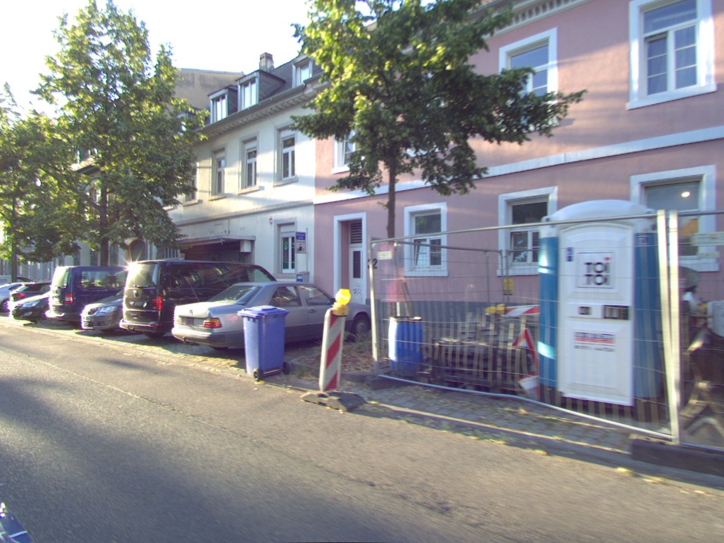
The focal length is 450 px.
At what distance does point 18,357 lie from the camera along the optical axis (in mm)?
8695

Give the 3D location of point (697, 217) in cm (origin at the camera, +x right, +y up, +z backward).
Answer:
(265, 42, -372)

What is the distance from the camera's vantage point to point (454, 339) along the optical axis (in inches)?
254

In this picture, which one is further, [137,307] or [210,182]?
[210,182]

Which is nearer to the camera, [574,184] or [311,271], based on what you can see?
[574,184]

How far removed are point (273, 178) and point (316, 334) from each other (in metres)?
10.0

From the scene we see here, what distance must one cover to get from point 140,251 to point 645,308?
86.0ft

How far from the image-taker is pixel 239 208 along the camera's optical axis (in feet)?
63.3

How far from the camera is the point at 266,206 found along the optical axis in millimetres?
18114

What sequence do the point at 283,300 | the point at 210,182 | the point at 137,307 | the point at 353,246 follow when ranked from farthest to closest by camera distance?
1. the point at 210,182
2. the point at 353,246
3. the point at 137,307
4. the point at 283,300

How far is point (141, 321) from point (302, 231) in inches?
308

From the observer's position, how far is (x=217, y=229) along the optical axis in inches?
795

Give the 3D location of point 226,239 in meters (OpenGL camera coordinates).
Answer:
(-5.45, 1.23, -17.78)

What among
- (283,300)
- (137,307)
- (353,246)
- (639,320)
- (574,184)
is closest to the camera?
(639,320)

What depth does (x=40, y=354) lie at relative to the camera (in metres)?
9.23

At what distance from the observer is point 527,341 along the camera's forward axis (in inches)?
249

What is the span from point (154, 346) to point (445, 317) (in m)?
7.70

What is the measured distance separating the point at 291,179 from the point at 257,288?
30.9 feet

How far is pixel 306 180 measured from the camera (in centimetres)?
1674

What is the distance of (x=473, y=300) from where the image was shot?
12.5 metres

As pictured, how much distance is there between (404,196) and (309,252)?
441cm

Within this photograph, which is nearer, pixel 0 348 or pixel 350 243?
pixel 0 348

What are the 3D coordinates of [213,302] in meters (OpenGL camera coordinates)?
(-2.91, -0.59, -8.71)
